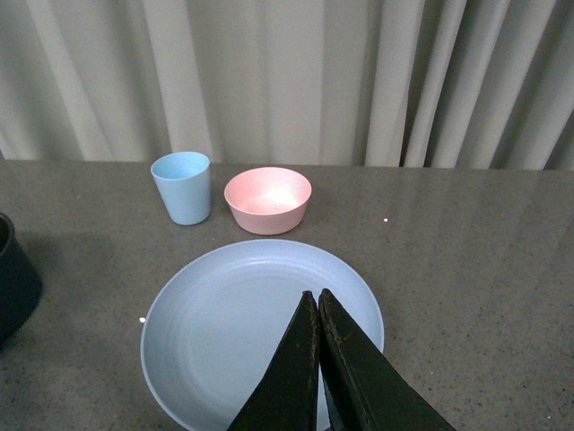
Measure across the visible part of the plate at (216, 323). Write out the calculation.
True span ≈ 22.3 cm
Opposite edges: (145, 377), (355, 271)
Span in pixels = √((355 - 145)² + (377 - 271)²) = 235 px
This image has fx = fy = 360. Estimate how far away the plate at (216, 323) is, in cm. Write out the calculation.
Depth = focal length × true span / span in pixels = 360 × 22.3 / 235 = 34.2 cm
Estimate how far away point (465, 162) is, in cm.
64.6
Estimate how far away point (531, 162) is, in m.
0.627
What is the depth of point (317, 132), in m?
0.600
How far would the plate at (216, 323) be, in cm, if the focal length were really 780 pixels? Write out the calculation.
Depth = focal length × true span / span in pixels = 780 × 22.3 / 235 = 74.0 cm
